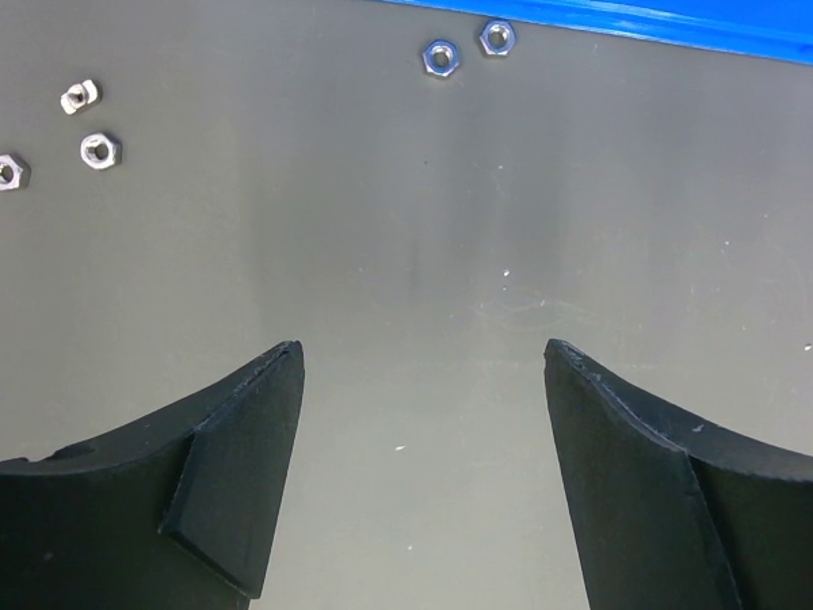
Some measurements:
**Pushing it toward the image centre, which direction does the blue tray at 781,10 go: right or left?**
left

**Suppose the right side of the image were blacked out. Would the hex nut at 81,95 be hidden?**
no

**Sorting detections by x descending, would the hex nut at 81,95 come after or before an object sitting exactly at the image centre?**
after

